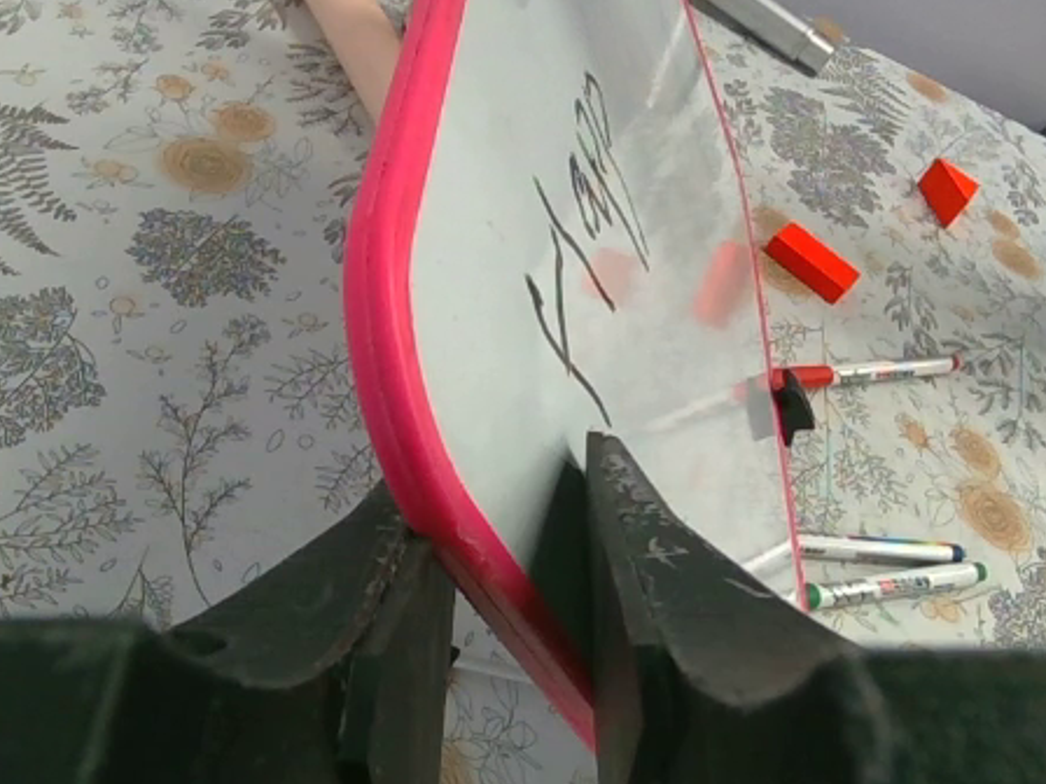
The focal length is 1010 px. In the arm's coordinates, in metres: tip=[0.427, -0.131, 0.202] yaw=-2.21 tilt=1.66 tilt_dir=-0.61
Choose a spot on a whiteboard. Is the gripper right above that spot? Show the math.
Whiteboard: pixel (556, 311)
Where the gripper would land: (515, 458)
Gap right in the image ≈ 0.003 m
Gap up in the image ≈ 0.021 m
Image right, in the arm's axes = (cos(yaw), sin(yaw)) = (cos(-2.21), sin(-2.21)) = (-0.597, -0.803)
Image up, in the arm's axes = (-sin(yaw), cos(yaw)) = (0.803, -0.597)
Move = gap right × image right + gap up × image up = 0.003 × (-0.597, -0.803) + 0.021 × (0.803, -0.597) = (0.015, -0.015) m
Target = tip + move = (0.427, -0.131) + (0.015, -0.015) = (0.442, -0.146) m
Distance to move = √(0.015² + (-0.015)²) = 0.021 m
Lined up (within 0.02 m)? 0.021 ≥ 0.02, so no
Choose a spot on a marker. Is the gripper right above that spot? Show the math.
Marker: pixel (907, 584)
Where the gripper would land: (515, 458)
Gap right in the image ≈ 0.237 m
Gap up in the image ≈ 0.137 m, after correcting for the viewing angle (in raw pixels, the point is below the landing spot)
Image right, in the arm's axes = (cos(yaw), sin(yaw)) = (cos(-2.21), sin(-2.21)) = (-0.597, -0.803)
Image up, in the arm's axes = (-sin(yaw), cos(yaw)) = (0.803, -0.597)
Move = gap right × image right + gap up × image up = 0.237 × (-0.597, -0.803) + 0.137 × (0.803, -0.597) = (-0.031, -0.272) m
Target = tip + move = (0.427, -0.131) + (-0.031, -0.272) = (0.396, -0.403) m
Distance to move = √((-0.031)² + (-0.272)²) = 0.274 m
Lined up (within 0.02 m)? 0.274 ≥ 0.02, so no
